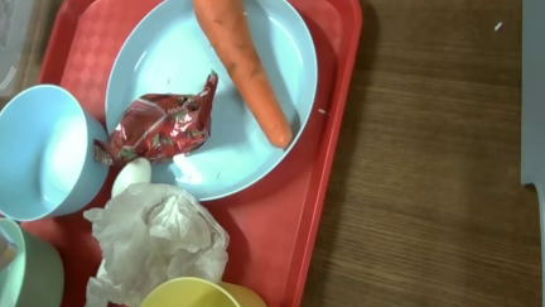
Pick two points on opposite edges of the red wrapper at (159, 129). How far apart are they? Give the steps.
True span ~ 5.5 cm
Endpoints: (148, 94), (170, 160)
Span in the image = sqrt((170 - 148)**2 + (160 - 94)**2) = 70 px
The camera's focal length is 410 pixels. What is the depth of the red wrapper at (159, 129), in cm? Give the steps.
Distance from the camera = focal length * true span / span in the image = 410 * 5.5 / 70 = 32.2 cm
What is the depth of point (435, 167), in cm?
27.8
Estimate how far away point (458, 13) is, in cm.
29.0
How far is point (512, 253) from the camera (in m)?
0.253
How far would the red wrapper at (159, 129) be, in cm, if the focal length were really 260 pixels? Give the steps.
Distance from the camera = focal length * true span / span in the image = 260 * 5.5 / 70 = 20.4 cm
